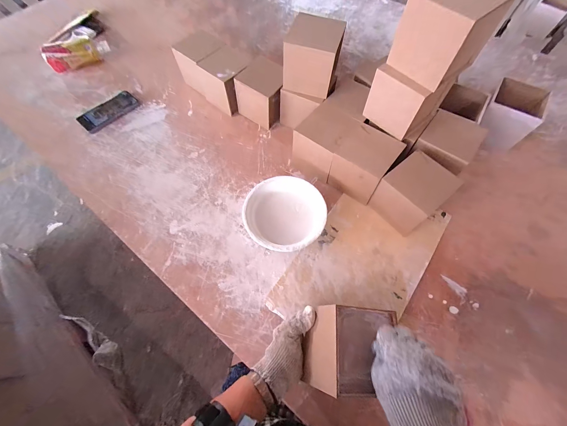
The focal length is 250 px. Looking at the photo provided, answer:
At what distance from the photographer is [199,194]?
0.604m

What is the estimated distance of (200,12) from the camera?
3.221ft

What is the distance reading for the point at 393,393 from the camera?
27.1cm

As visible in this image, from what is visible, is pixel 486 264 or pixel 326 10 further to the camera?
pixel 326 10

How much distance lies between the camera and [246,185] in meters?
0.618

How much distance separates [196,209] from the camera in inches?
23.04

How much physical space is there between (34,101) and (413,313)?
1.185 m

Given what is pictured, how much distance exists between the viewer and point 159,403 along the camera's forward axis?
1.038m

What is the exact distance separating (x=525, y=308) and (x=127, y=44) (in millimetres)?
1305

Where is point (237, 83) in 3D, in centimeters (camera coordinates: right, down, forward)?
(-11.7, -33.0, 63.4)

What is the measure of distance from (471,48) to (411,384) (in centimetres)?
51.8

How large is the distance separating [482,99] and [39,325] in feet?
5.838

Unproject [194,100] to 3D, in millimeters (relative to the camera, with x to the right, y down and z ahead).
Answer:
(-265, -336, 738)

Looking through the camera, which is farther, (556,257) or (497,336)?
(556,257)

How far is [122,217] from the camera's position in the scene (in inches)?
22.43

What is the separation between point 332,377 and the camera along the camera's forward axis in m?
0.321

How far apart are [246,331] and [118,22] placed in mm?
1147

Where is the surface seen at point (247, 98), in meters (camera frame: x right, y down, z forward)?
(-0.095, -0.303, 0.659)

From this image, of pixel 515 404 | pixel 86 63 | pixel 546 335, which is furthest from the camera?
pixel 86 63

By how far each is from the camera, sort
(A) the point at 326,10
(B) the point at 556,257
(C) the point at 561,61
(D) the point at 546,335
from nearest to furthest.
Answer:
(D) the point at 546,335 < (B) the point at 556,257 < (A) the point at 326,10 < (C) the point at 561,61

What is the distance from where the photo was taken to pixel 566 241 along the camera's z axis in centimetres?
53.7

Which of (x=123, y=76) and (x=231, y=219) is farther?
(x=123, y=76)

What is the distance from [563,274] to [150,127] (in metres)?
1.034
